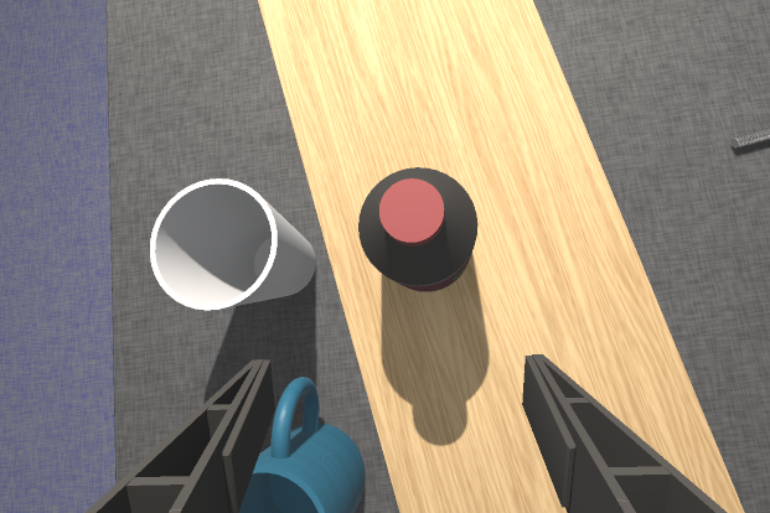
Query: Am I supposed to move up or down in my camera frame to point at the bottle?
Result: up
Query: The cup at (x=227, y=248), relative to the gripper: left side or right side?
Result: left
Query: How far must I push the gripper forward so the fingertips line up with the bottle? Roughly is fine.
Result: 10 cm
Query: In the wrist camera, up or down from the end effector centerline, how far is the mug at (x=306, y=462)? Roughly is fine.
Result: 12 cm down
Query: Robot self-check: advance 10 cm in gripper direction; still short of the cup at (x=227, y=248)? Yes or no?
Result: yes
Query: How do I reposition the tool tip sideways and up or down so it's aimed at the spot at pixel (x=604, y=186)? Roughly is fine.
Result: 15 cm right and 0 cm up
